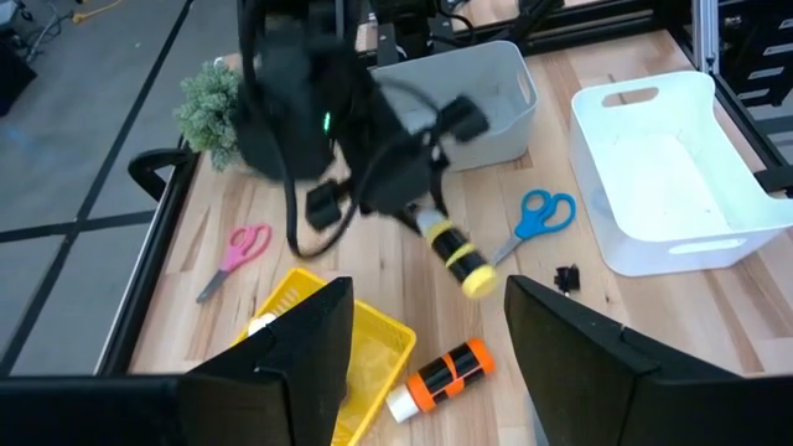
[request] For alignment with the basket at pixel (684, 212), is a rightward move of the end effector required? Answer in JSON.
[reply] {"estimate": true}
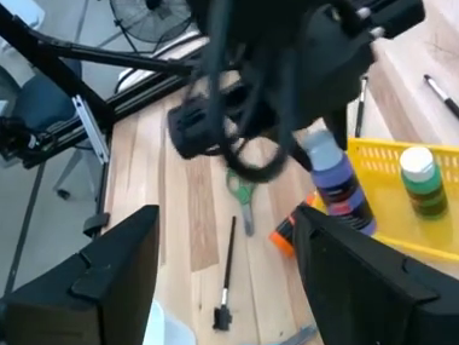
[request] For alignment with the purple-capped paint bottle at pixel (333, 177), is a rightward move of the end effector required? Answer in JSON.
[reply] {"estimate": true}
